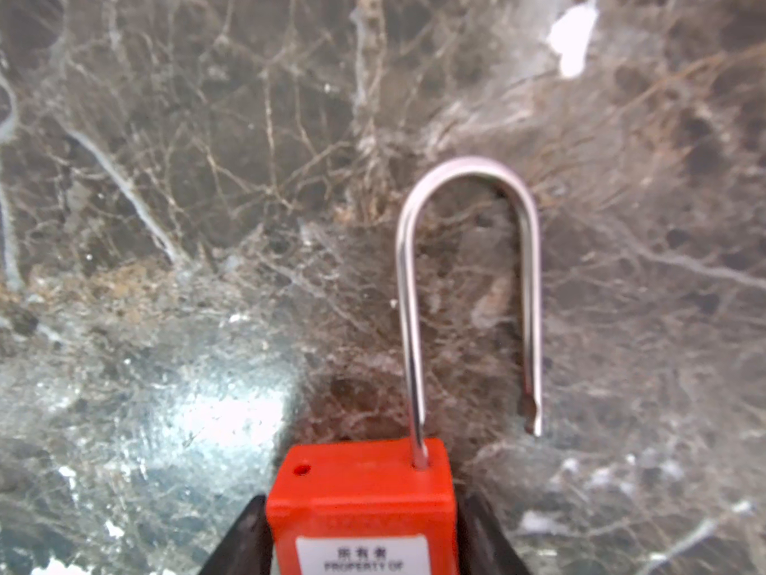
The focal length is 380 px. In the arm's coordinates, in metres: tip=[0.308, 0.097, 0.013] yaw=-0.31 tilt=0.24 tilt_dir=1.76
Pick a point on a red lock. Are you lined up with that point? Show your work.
Red lock: at (363, 547)
Going straight down, the gripper lands at: (355, 517)
Offset right in the picture ≈ 0.003 m
Offset up in the picture ≈ 0.007 m (measured in the arm's xy plane; from this camera angle, the point appears below the landing spot)
Picture right, in the arm's axes = (cos(yaw), sin(yaw)) = (cos(-0.31), sin(-0.31)) = (0.952, -0.305)
Picture up, in the arm's axes = (-sin(yaw), cos(yaw)) = (0.305, 0.952)
Move = offset right × picture right + offset up × picture up = 0.003 × (0.952, -0.305) + 0.007 × (0.305, 0.952) = (0.005, 0.006) m
Goal = tip + move = (0.308, 0.097) + (0.005, 0.006) = (0.313, 0.103) m
Length of the move = √(0.005² + 0.006²) = 0.008 m
Lined up (within 0.02 m)? 0.008 < 0.02, so yes
